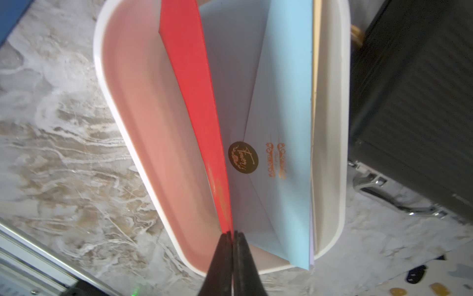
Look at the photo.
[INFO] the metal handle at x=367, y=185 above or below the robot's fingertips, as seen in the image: above
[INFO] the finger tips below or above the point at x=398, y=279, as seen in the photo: above
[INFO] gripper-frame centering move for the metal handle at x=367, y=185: right by 0.158 m, then down by 0.038 m
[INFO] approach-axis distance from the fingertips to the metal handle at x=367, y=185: 0.096 m
